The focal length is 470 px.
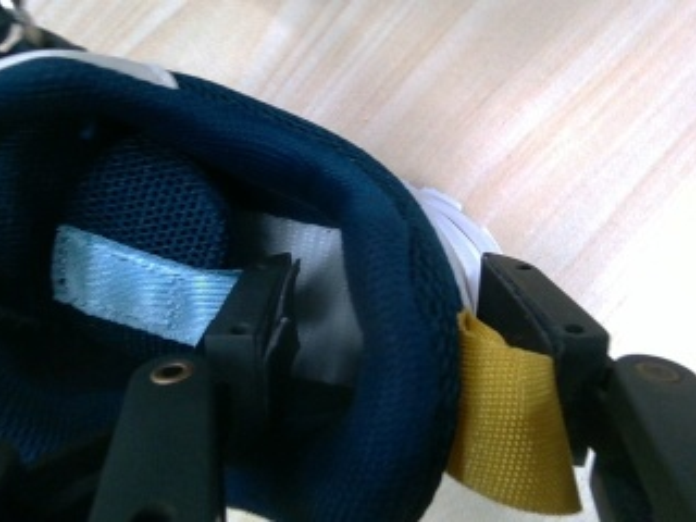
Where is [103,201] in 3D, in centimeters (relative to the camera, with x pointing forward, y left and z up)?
(9.9, 5.2, 1.3)

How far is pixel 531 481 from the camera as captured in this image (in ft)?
0.23

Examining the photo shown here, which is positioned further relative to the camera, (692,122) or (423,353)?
(692,122)

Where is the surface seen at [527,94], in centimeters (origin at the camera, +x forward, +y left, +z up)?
(15.9, -6.0, 5.6)

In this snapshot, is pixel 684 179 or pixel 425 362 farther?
pixel 684 179

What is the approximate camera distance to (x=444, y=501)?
0.16m

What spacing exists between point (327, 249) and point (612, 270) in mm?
101

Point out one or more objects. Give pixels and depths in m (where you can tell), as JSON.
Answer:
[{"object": "light blue ribbon label", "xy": [142, 286], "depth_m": 0.097}, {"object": "padded navy heel collar", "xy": [403, 316]}]

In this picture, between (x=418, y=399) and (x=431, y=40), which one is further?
(x=431, y=40)

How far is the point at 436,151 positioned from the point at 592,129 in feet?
0.18

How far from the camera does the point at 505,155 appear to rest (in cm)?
15.9

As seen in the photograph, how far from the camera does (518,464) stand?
71mm

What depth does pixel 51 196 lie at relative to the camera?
0.377ft

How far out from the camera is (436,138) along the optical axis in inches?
6.25

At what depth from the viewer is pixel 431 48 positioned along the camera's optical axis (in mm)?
158

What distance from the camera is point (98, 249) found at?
0.326 ft

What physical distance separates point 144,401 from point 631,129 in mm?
170

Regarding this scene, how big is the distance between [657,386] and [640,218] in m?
0.12
